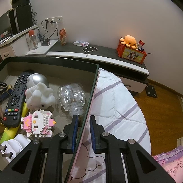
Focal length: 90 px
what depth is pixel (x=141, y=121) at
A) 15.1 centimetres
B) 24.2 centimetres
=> A
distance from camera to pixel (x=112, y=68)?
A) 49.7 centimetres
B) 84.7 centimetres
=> B
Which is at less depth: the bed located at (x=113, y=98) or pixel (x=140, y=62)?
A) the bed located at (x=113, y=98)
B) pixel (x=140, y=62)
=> A
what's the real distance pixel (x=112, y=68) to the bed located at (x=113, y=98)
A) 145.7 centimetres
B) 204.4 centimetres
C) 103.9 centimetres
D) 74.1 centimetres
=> D
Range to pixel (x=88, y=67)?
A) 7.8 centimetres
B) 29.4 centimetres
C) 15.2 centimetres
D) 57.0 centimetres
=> C
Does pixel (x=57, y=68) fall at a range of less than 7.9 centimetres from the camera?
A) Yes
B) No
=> B
